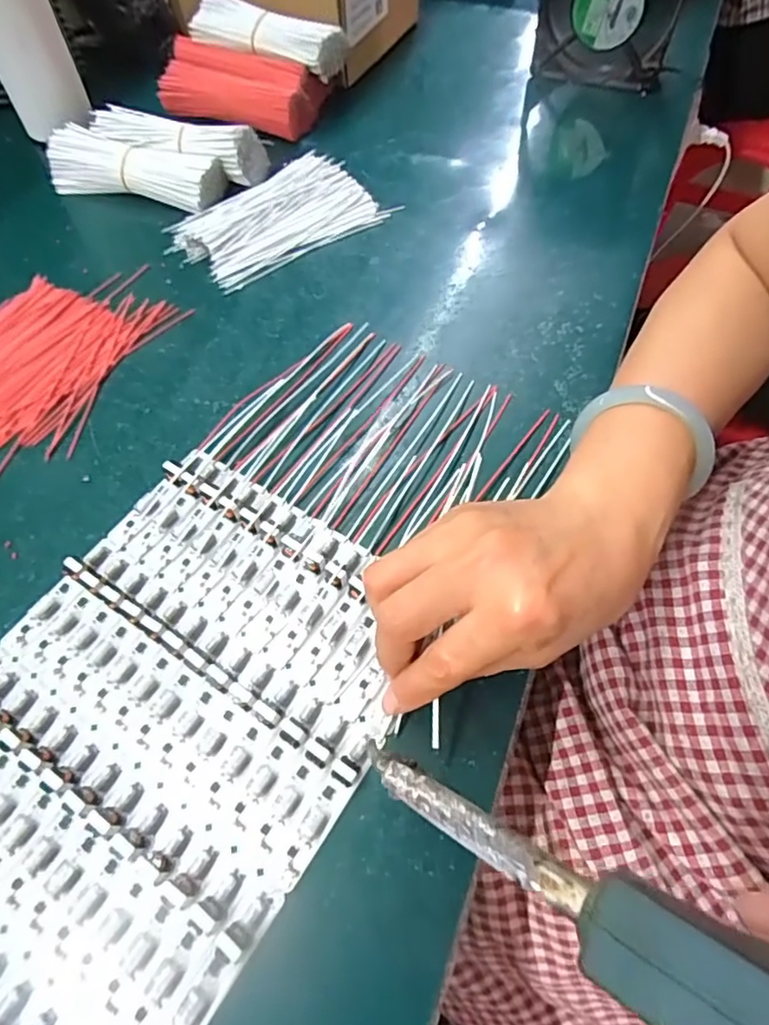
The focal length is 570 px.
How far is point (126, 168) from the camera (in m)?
0.48
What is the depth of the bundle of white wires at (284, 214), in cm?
47.0
